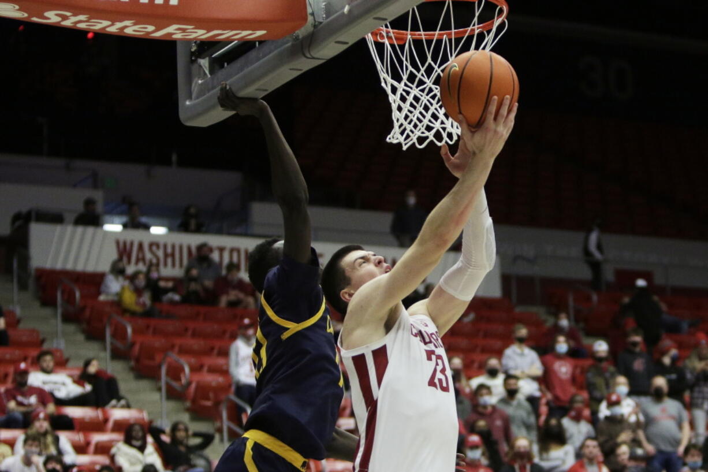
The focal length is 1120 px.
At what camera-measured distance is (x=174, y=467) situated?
947cm

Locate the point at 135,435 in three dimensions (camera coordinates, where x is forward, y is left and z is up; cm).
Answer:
(926, 181, -165)

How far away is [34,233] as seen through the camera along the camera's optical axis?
15109 mm

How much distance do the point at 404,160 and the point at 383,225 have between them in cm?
231

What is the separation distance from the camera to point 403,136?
4.91 meters

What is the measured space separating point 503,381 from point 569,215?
9660 mm

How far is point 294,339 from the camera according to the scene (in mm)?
3674

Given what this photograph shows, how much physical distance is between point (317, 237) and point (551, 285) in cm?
443

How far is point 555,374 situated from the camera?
1243 cm

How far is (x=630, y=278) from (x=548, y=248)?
5.31ft

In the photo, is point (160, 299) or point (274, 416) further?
point (160, 299)

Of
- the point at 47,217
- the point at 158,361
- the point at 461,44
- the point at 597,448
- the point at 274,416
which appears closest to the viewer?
the point at 274,416

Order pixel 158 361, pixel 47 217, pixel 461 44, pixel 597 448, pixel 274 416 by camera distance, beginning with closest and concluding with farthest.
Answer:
1. pixel 274 416
2. pixel 461 44
3. pixel 597 448
4. pixel 158 361
5. pixel 47 217

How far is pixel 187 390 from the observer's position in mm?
11609

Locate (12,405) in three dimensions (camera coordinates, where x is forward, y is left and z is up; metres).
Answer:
(9.58, 2.93, -1.45)

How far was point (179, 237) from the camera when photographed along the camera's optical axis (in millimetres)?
16094

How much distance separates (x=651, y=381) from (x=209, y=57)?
31.1 ft

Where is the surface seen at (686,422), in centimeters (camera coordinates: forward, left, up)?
(1181, -351, -197)

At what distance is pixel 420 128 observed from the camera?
4824 mm

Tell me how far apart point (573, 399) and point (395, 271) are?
329 inches

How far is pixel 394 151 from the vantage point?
2117cm

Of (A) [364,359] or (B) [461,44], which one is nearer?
(A) [364,359]

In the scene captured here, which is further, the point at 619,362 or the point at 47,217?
the point at 47,217
